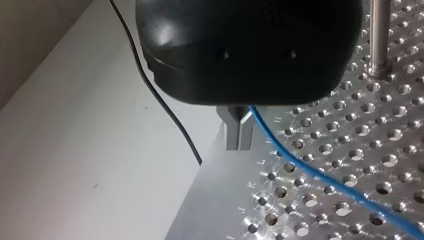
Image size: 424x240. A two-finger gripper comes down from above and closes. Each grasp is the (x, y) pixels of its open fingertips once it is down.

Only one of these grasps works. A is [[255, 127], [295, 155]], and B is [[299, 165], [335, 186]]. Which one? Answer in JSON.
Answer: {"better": "A", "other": "too_narrow"}

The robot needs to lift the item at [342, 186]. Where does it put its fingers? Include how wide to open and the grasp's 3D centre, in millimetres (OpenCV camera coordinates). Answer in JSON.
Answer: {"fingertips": [[303, 190], [329, 160]], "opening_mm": 28, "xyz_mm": [70, 32, 210]}

